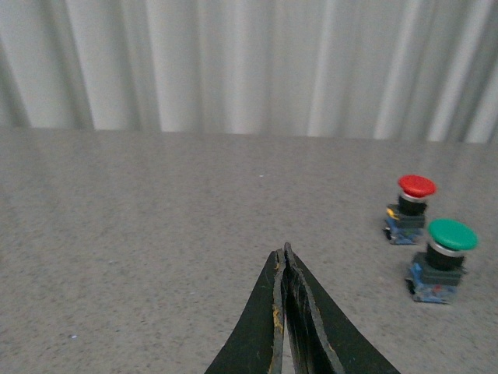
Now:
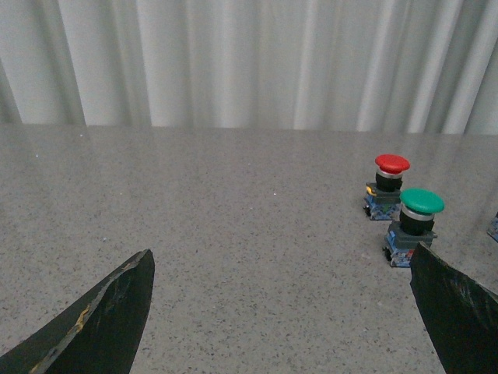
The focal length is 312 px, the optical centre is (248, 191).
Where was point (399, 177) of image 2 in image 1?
[424, 201]
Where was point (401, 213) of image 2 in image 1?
[429, 246]
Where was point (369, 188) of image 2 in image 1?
[390, 211]
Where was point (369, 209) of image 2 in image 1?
[389, 232]
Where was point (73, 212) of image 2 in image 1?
[79, 229]
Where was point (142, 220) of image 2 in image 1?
[149, 240]
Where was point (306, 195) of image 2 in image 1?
[322, 213]
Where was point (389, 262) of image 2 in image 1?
[412, 295]
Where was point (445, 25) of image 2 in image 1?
[473, 28]
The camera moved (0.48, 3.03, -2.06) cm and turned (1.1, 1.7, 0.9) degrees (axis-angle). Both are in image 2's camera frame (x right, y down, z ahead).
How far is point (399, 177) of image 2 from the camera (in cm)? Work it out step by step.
Match in image 1: (424, 201)
Lens distortion: small
Without the rotation = (424, 201) rotated by (-1.1, -1.7, -0.9) degrees = (412, 204)
Shift in y = 204 - 177 = 27 px
Pixels from centre = 204 - 191 = 13 px
Depth = (focal length · move down - pixels from centre · move ahead) / shift = (312 · 3.03 - 13 · (-2.06)) / 27 = (945.36 - (-26.78)) / 27 = 972.14 / 27 = 36.0 cm
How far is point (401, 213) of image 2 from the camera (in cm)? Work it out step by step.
Match in image 1: (429, 246)
Lens distortion: small
Without the rotation = (429, 246) rotated by (-1.1, -1.7, -0.9) degrees = (418, 248)
Shift in y = 248 - 213 = 35 px
Pixels from centre = 248 - 191 = 57 px
Depth = (focal length · move down - pixels from centre · move ahead) / shift = (312 · 3.03 - 57 · (-2.06)) / 35 = (945.36 - (-117.42)) / 35 = 1062.78 / 35 = 30.4 cm
